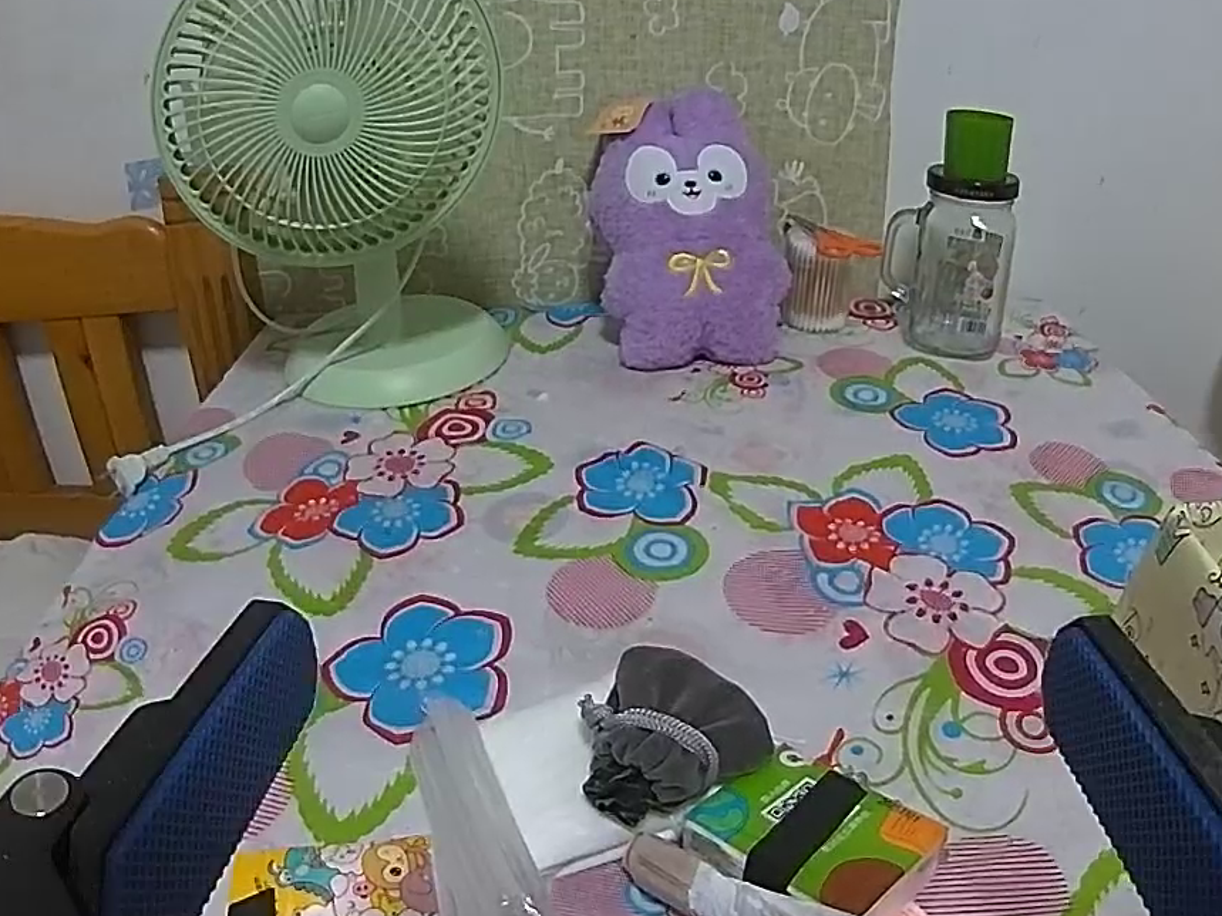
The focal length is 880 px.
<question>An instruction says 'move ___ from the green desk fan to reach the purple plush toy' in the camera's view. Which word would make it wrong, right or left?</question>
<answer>left</answer>
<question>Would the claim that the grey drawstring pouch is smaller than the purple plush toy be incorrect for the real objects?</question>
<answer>no</answer>
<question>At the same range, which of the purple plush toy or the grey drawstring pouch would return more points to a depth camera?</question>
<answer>the purple plush toy</answer>
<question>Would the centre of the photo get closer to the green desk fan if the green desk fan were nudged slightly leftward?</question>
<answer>no</answer>
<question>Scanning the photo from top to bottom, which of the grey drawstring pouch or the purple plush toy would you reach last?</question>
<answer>the grey drawstring pouch</answer>
